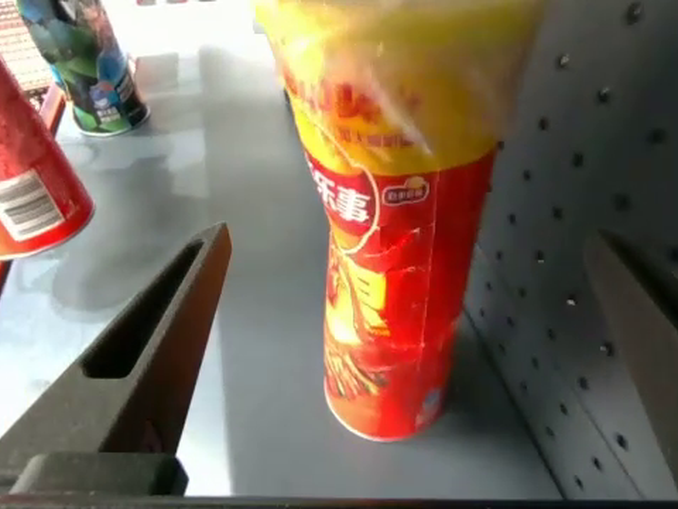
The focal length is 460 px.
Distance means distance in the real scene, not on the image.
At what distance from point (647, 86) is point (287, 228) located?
0.922 ft

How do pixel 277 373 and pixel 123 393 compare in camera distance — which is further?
pixel 277 373

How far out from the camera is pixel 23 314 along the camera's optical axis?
32.3cm

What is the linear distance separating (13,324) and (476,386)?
11.74 inches

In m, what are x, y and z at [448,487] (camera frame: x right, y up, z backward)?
(0.056, -0.119, -0.232)

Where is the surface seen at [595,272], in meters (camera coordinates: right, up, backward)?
(0.064, -0.004, -0.111)

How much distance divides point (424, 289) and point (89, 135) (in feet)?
1.408

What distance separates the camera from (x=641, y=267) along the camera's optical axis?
9.7 centimetres

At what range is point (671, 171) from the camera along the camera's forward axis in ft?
0.397

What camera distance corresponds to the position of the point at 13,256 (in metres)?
0.275

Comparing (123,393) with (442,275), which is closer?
(123,393)

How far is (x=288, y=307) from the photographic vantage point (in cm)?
31.8

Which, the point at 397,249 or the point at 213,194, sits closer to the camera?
the point at 397,249

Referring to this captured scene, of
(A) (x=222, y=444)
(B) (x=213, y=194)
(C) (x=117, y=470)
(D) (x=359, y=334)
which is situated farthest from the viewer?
(B) (x=213, y=194)

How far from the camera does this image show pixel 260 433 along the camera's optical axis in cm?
25.9

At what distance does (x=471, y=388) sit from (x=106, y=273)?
0.267 meters

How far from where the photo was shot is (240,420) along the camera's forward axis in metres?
0.265

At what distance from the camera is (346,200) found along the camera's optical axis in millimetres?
125

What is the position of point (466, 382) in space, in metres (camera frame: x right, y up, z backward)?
(0.076, -0.076, -0.269)

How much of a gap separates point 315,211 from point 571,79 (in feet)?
0.838

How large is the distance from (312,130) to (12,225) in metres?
0.225

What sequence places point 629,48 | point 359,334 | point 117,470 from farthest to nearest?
point 359,334 → point 629,48 → point 117,470

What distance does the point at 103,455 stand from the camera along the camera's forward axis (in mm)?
64
